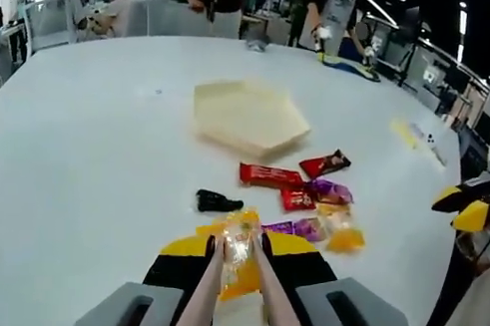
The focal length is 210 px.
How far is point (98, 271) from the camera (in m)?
0.132
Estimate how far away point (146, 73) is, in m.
0.480
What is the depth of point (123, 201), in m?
0.201
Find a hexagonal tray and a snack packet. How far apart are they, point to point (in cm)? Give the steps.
Hexagonal tray: at (250, 117), depth: about 38.5 cm
Snack packet: at (240, 226), depth: about 13.8 cm
Difference across the image: about 10.1 cm
Depth difference = 38.5 - 13.8 = 24.7 cm
Straight-line distance = sqrt(difference across the image^2 + depth difference^2) = sqrt(10.1^2 + 24.7^2) = 26.7 cm
